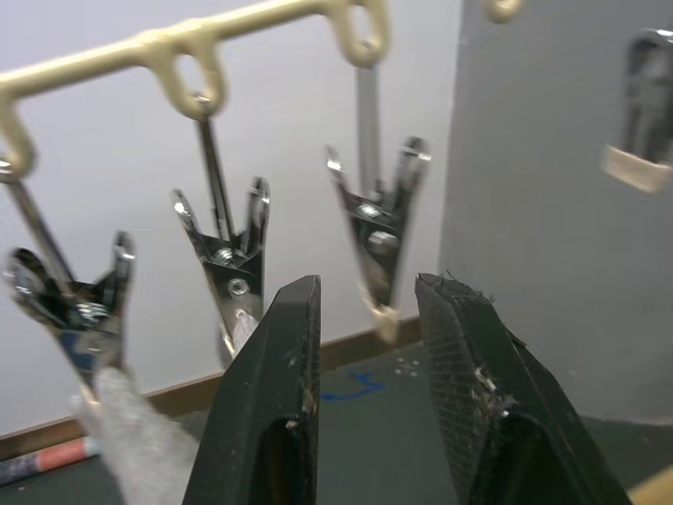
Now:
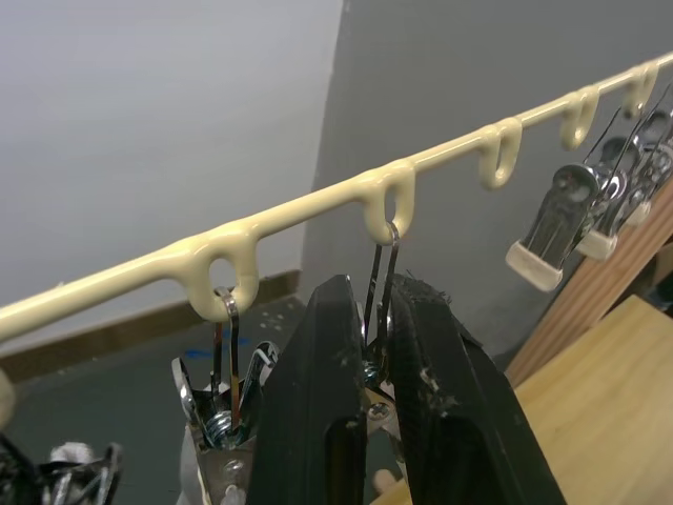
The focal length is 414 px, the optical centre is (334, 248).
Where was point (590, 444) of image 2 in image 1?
out of view
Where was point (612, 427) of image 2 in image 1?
out of view
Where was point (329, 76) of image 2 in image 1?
[451, 111]
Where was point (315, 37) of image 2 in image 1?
[434, 75]
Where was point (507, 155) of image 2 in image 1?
moved
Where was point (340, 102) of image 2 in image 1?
[464, 134]
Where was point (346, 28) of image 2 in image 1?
[464, 60]
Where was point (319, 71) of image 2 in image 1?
[440, 107]
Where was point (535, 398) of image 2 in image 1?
out of view
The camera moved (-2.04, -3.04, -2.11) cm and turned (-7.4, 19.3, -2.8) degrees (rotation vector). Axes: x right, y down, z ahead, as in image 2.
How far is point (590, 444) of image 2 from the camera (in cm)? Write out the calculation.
In image 1: out of view, so can't triangulate
Estimated depth ≈ 35.1 cm
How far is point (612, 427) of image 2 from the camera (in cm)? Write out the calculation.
In image 1: out of view, so can't triangulate
Estimated depth ≈ 36.7 cm
